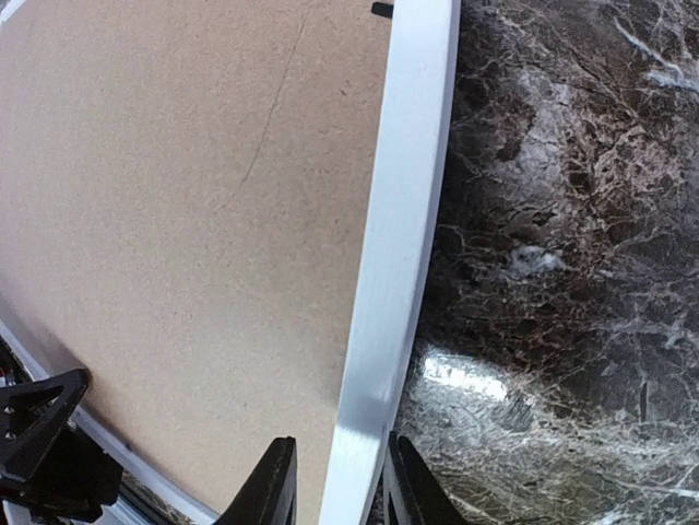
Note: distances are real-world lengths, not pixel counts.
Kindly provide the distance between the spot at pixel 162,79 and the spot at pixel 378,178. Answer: About 11.2 cm.
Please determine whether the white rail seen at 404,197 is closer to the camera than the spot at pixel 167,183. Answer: Yes.
